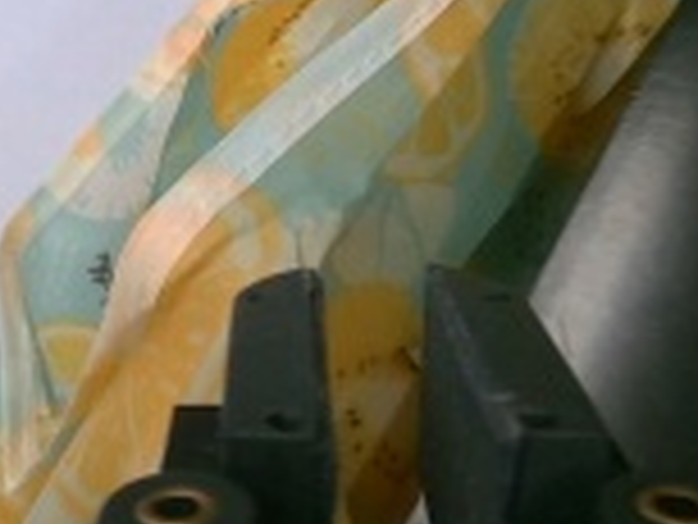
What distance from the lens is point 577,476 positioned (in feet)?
0.258

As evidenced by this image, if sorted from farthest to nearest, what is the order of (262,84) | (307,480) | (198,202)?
(262,84) → (198,202) → (307,480)

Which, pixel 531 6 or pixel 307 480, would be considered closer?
pixel 307 480

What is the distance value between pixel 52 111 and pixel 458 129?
14.0 centimetres

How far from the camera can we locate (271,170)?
149 mm

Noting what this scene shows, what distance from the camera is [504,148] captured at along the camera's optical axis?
0.609 ft

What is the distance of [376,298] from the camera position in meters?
0.159

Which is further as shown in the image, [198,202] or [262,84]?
[262,84]

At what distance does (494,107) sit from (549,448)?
0.110 metres

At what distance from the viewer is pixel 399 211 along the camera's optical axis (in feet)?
0.536

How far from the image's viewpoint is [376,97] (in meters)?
0.161

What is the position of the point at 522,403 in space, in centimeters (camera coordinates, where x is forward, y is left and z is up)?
(8.3, -1.4, -1.2)

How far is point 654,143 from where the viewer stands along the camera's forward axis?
0.569 feet

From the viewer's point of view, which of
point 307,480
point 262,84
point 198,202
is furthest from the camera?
point 262,84

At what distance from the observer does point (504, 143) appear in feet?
0.607

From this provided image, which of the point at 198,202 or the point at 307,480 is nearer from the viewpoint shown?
the point at 307,480

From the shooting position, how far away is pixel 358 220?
0.504 feet

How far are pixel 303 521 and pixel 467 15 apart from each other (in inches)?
4.51

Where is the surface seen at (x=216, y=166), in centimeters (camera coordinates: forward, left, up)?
(15.7, 2.1, 1.5)

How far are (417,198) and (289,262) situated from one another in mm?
32

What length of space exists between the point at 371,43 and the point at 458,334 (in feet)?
0.268

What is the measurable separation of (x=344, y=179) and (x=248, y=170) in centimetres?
1.5

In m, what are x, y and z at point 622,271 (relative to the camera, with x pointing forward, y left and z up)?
(0.163, -0.043, -0.002)
